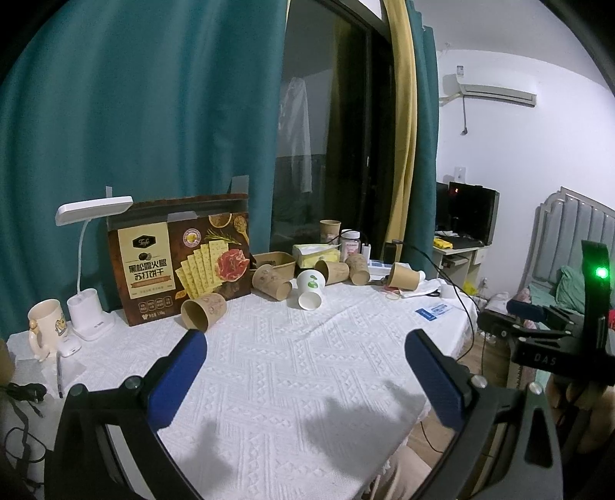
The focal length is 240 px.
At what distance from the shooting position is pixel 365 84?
1.052 metres

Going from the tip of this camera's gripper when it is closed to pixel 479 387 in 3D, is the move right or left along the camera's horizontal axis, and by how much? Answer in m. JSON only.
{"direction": "right", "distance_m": 0.062}

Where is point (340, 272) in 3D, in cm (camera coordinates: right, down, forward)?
(10.1, 3.0, 66.5)

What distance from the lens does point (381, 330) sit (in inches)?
18.61

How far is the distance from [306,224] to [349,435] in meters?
1.386

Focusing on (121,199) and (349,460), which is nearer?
(349,460)

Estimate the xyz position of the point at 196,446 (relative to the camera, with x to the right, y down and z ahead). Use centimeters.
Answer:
(-13.4, 22.8, 20.3)

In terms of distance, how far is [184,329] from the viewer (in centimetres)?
43.8

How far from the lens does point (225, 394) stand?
11.71 inches

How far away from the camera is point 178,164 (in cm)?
49.9

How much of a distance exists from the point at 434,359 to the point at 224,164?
63.9 centimetres

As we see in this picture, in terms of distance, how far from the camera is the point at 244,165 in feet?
1.931

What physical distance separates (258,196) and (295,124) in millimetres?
1046

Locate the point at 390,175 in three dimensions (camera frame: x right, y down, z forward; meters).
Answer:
(0.453, -0.460, 1.135)

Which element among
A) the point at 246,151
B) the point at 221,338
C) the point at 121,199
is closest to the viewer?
the point at 121,199

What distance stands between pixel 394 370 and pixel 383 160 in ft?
3.767

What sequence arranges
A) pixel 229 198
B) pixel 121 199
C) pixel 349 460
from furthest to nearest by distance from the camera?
pixel 229 198, pixel 121 199, pixel 349 460

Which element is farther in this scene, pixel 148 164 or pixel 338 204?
pixel 338 204

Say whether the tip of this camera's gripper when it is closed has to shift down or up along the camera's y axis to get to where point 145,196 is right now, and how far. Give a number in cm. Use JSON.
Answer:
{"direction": "up", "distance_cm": 19.3}

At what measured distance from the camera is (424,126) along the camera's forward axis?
0.981 meters

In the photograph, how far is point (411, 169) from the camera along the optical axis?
1071 millimetres

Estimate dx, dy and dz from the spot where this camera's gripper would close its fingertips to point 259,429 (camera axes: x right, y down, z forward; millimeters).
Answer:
(-58, 183, 117)

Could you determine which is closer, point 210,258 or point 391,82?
point 210,258

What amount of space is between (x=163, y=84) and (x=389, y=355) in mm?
778

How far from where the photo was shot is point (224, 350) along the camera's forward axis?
0.396m

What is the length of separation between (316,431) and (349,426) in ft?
0.148

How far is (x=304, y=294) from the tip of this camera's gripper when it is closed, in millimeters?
403
